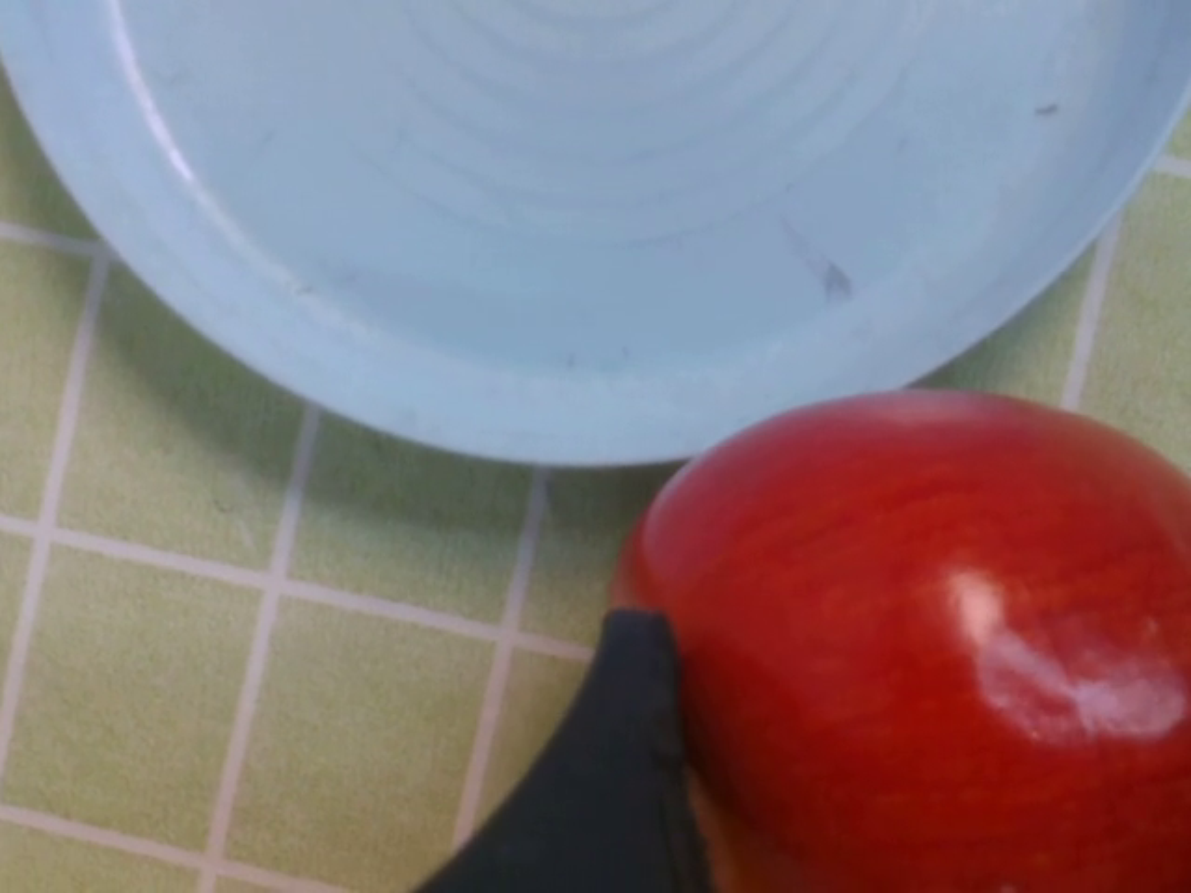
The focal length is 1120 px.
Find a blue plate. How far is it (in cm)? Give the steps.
Position in the image: (615, 186)
Edge pixels: (101, 233), (1097, 233)
Span in pixels = 1097 - 101 = 996 px
Actual span ≈ 14.9 cm
Distance from the camera = focal length · actual span / span in pixels = 1120 · 14.9 / 996 = 16.8 cm
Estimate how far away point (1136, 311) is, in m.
0.18
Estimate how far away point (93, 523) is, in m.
0.19
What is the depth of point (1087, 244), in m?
0.16
